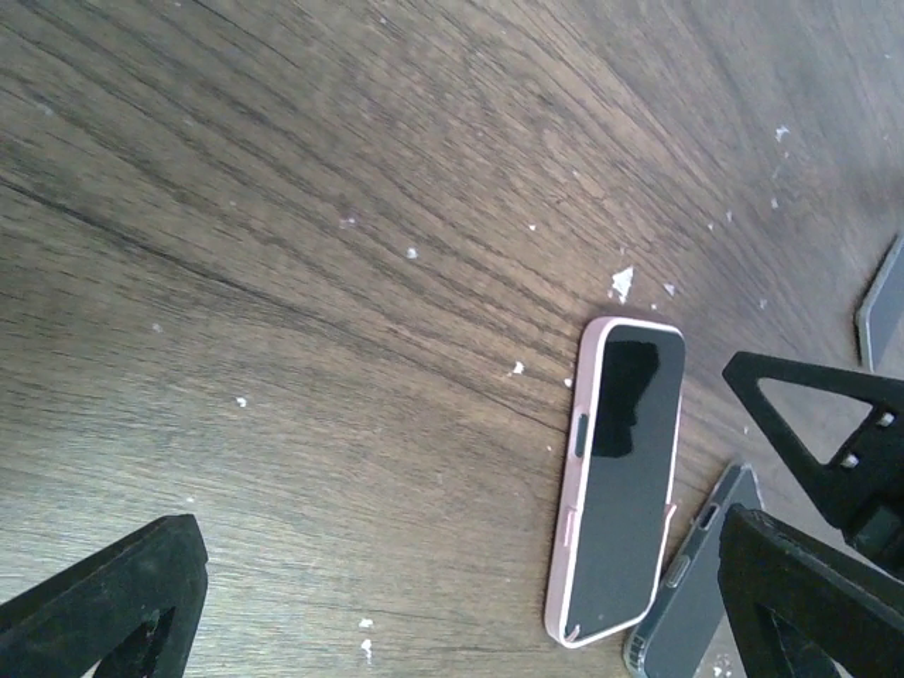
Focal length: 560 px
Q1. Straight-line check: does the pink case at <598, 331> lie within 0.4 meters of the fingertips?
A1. Yes.

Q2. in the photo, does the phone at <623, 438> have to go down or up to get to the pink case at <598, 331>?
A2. up

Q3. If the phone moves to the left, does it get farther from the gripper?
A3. No.

